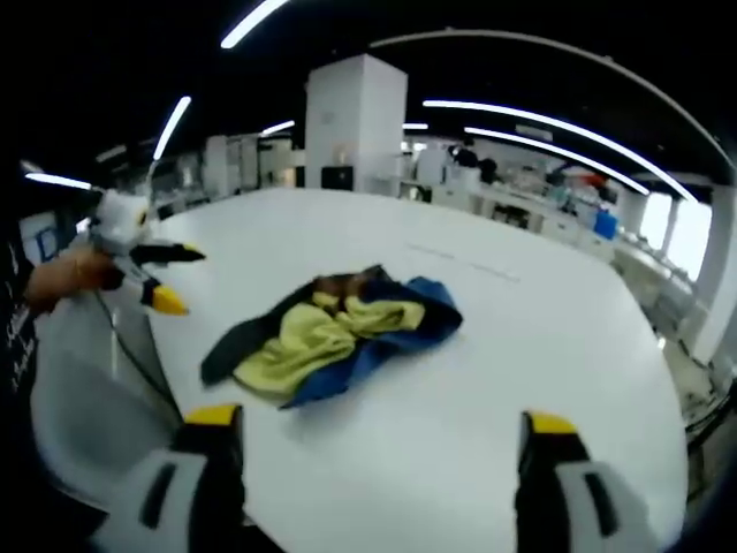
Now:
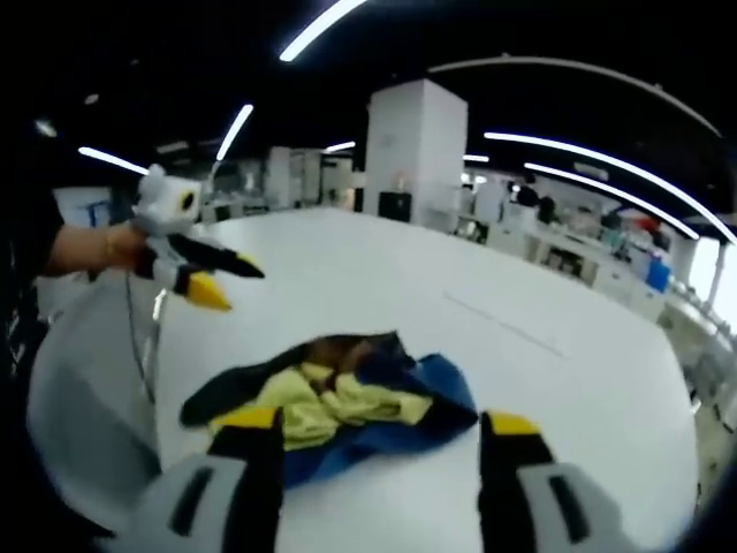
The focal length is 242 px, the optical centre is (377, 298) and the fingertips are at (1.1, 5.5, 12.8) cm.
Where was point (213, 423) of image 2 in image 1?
[237, 371]
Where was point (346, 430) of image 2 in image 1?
[362, 342]
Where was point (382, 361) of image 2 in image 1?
[378, 284]
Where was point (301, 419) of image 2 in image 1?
[325, 338]
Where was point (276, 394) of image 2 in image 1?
[296, 325]
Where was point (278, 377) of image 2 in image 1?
[291, 313]
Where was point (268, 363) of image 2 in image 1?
[274, 310]
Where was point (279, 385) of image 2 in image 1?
[295, 319]
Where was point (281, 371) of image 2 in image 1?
[292, 308]
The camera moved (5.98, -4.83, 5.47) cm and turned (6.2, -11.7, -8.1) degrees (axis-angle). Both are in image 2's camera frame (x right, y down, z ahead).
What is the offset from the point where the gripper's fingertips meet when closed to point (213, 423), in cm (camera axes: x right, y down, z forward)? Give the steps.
In image 1: (237, 371)
Lens distortion: too large to triangulate
Depth by eye ~ 19.5 cm
Right of the camera ~ -18.0 cm
Down from the camera ~ 13.7 cm
Offset = (right, down, depth) - fingertips = (-18.0, 13.7, 19.5) - (1.1, 5.5, 12.8) = (-19.1, 8.2, 6.7) cm
If I closed now, would that point be between the fingertips? no
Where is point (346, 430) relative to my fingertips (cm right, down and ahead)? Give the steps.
In image 1: (362, 342)
Lens distortion: too large to triangulate
Depth by eye ~ 20.6 cm
Right of the camera ~ -3.0 cm
Down from the camera ~ 12.5 cm
Offset = (right, down, depth) - fingertips = (-3.0, 12.5, 20.6) - (1.1, 5.5, 12.8) = (-4.1, 7.0, 7.8) cm
If I closed now, would that point be between the fingertips? no
